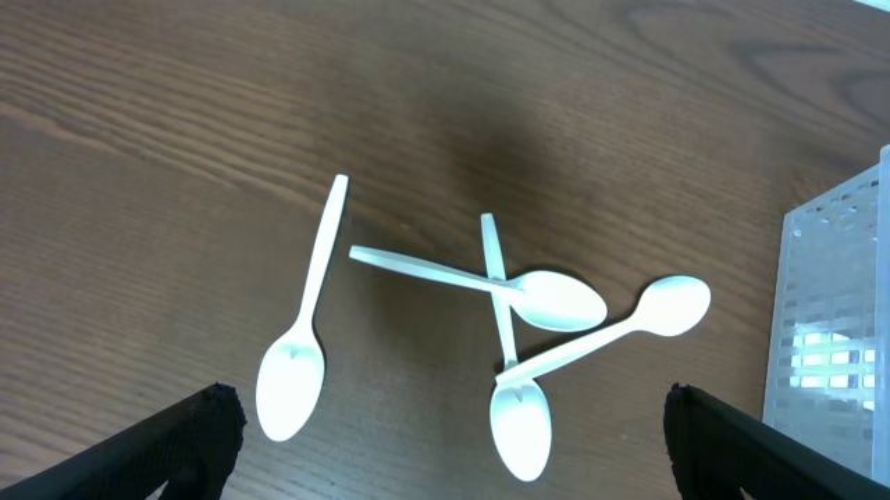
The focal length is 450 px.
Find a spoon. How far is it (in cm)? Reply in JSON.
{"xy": [292, 367], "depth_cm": 26.5}
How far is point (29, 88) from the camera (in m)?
0.304
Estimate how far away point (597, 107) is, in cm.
35.1
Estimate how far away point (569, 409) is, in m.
0.284
